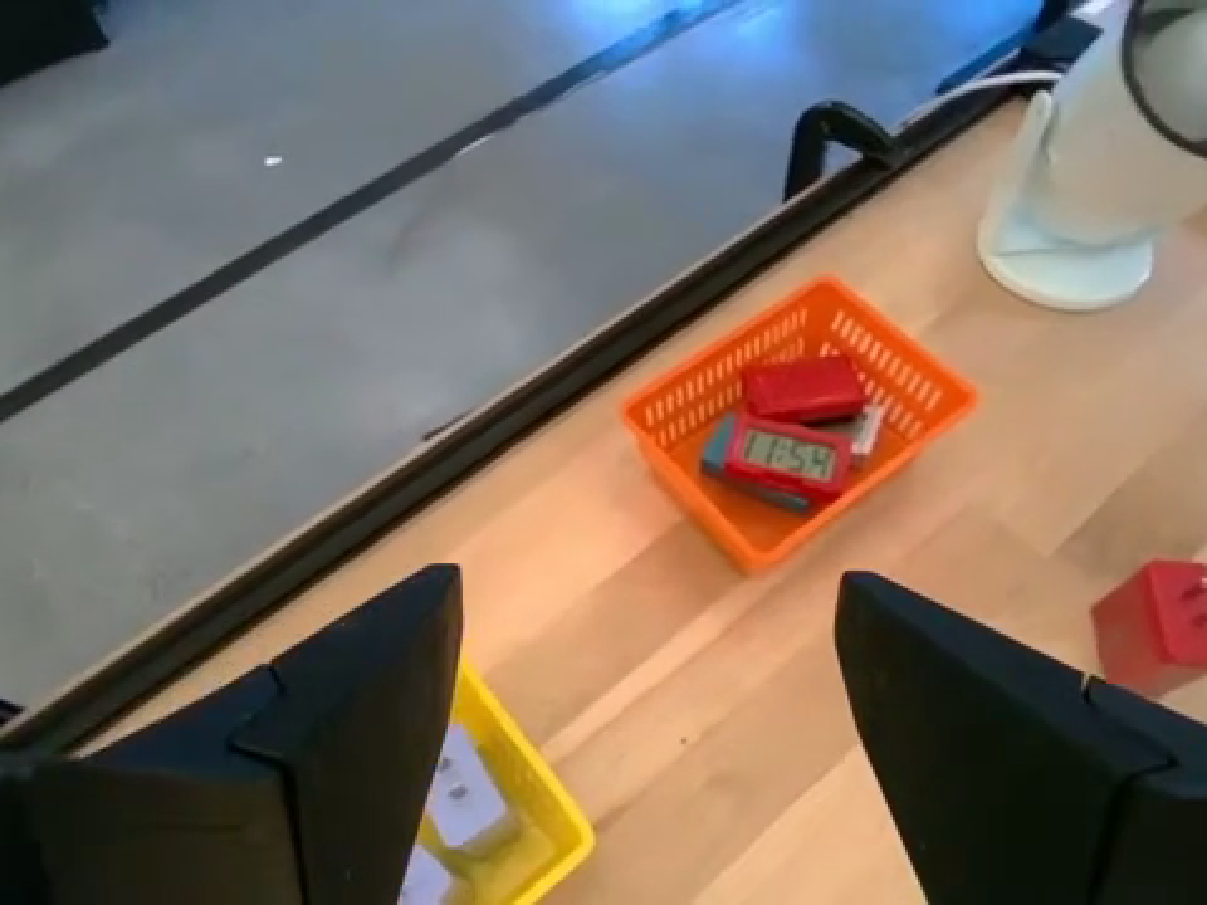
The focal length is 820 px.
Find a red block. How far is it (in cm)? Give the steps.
Location: (1162, 632)
Edges: (1143, 569), (1178, 685)
Apparent span = sqrt((1178 - 1143)**2 + (685 - 569)**2) = 121 px
True span ~ 5.1 cm
Depth = focal length * true span / apparent span = 820 * 5.1 / 121 = 34.6 cm
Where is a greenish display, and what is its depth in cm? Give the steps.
Location: (773, 451)
Edges: (744, 443), (830, 464)
Apparent span = sqrt((830 - 744)**2 + (464 - 443)**2) = 89 px
True span ~ 4.5 cm
Depth = focal length * true span / apparent span = 820 * 4.5 / 89 = 41.5 cm
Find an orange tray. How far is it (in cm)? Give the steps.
Location: (823, 323)
Edges: (736, 330), (862, 494)
Apparent span = sqrt((862 - 736)**2 + (494 - 330)**2) = 207 px
True span ~ 11.3 cm
Depth = focal length * true span / apparent span = 820 * 11.3 / 207 = 44.8 cm
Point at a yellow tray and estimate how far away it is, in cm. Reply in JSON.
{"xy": [521, 780], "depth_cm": 35.9}
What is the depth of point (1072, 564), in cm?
42.1
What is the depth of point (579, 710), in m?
0.400
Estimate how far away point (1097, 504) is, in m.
0.438
